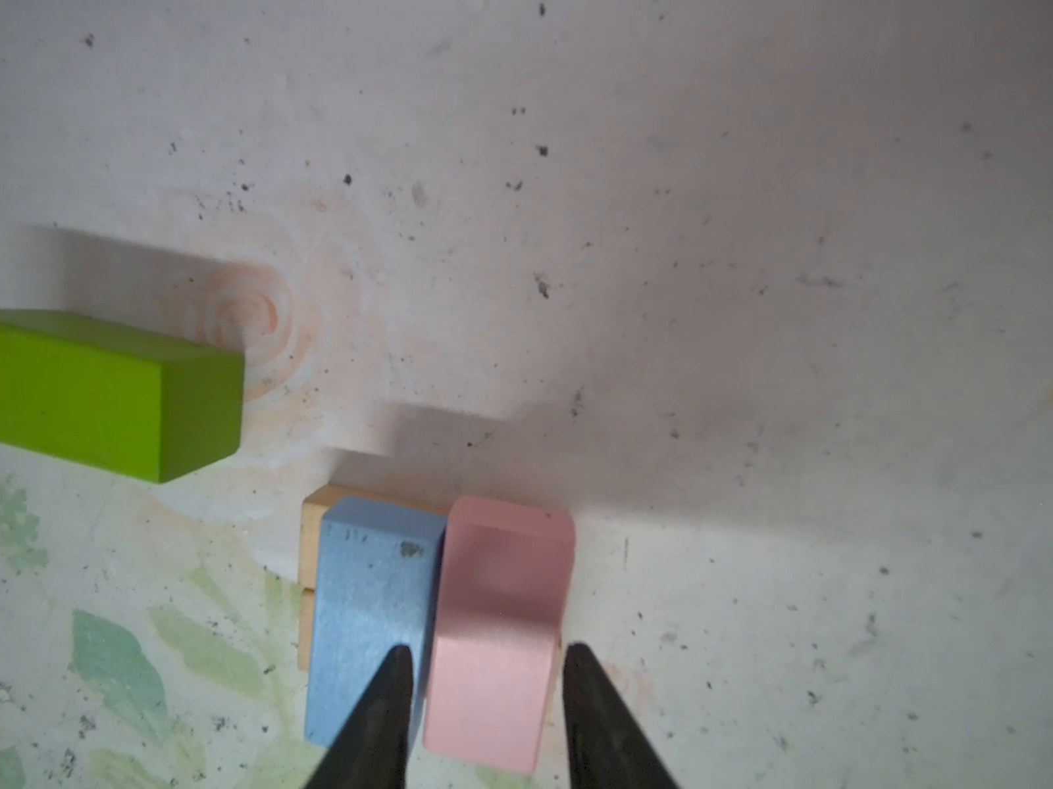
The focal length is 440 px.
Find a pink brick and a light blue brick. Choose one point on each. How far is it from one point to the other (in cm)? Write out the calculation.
Pink brick: at (507, 544), depth ~ 10.0 cm
Light blue brick: at (379, 540), depth ~ 10.3 cm
Difference in the image plane ~ 3.0 cm
Depth difference = 10.3 - 10.0 = 0.3 cm
Total distance = sqrt(difference in the image plane**2 + depth difference**2) = sqrt(3.0**2 + 0.3**2) = 3.0 cm
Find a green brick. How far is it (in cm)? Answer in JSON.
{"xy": [99, 392], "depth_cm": 10.5}
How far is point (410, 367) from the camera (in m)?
0.125
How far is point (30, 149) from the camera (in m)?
0.127
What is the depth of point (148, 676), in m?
0.157
